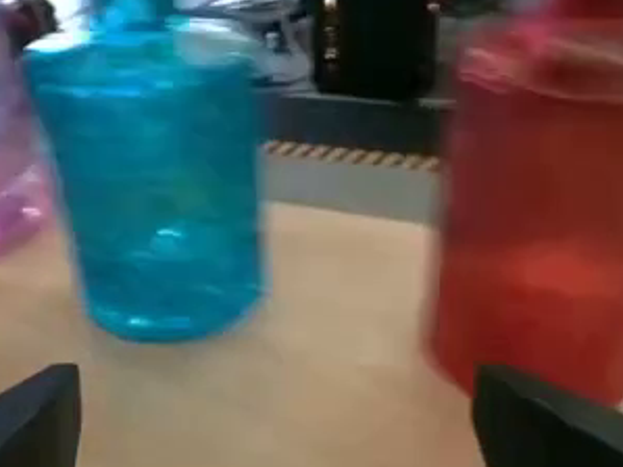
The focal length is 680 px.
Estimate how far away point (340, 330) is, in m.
0.209
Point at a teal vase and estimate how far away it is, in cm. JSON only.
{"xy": [155, 159], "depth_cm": 17.5}
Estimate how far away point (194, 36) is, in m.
0.178
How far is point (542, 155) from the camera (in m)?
0.134
